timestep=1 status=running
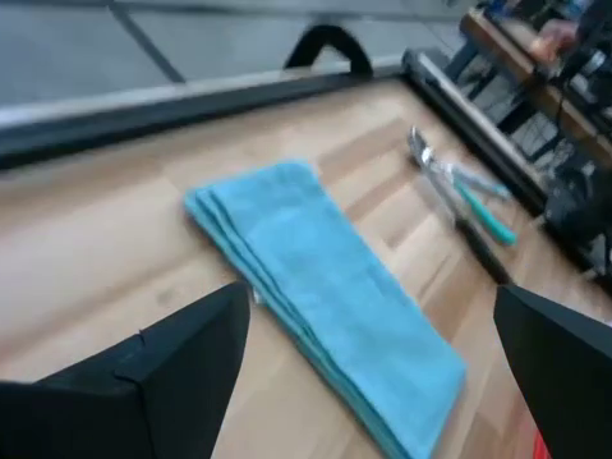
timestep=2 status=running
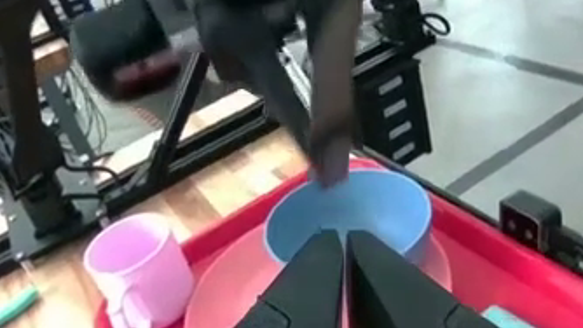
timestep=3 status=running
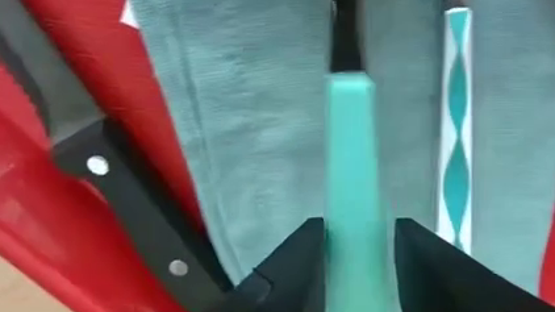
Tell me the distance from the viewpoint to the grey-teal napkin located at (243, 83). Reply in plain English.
From the viewpoint of this photo, the grey-teal napkin located at (243, 83) is 12.0 cm away.

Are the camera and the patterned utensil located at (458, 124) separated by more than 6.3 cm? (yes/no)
yes

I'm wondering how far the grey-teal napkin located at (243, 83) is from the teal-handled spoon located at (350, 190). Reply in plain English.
As the crow flies, the teal-handled spoon located at (350, 190) to the grey-teal napkin located at (243, 83) is 4.6 cm.

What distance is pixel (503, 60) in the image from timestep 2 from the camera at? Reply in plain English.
From the look of it, pixel (503, 60) in the image from timestep 2 is 252.4 cm from the camera.

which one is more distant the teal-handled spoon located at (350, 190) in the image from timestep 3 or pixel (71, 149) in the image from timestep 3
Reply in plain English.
Comparing the teal-handled spoon located at (350, 190) in the image from timestep 3 with pixel (71, 149) in the image from timestep 3, the object at greater depth is pixel (71, 149) in the image from timestep 3.

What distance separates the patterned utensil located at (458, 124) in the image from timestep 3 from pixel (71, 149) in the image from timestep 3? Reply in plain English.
The segment joining the patterned utensil located at (458, 124) in the image from timestep 3 and pixel (71, 149) in the image from timestep 3 has a length of 11.2 cm.

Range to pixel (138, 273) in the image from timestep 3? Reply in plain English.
The estimated depth of pixel (138, 273) in the image from timestep 3 from the camera is 14.7 cm.

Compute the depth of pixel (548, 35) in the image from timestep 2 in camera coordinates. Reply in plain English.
Looking through the camera, pixel (548, 35) in the image from timestep 2 is about 258.1 cm away.

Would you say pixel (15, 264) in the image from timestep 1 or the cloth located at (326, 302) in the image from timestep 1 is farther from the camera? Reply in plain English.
As for pixel (15, 264) in the image from timestep 1 and the cloth located at (326, 302) in the image from timestep 1, the farther away is the cloth located at (326, 302) in the image from timestep 1.

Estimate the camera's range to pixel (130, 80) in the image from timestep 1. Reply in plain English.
Pixel (130, 80) in the image from timestep 1 sits 165.0 cm from the camera.

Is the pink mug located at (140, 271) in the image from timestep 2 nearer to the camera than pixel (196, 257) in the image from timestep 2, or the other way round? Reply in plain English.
Of pixel (196, 257) in the image from timestep 2 and the pink mug located at (140, 271) in the image from timestep 2, the shallower in depth is the pink mug located at (140, 271) in the image from timestep 2.

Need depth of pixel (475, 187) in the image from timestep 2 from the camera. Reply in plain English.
The z-distance from the camera to pixel (475, 187) in the image from timestep 2 is 187.1 cm.

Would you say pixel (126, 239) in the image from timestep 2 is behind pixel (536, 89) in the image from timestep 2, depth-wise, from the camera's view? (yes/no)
no

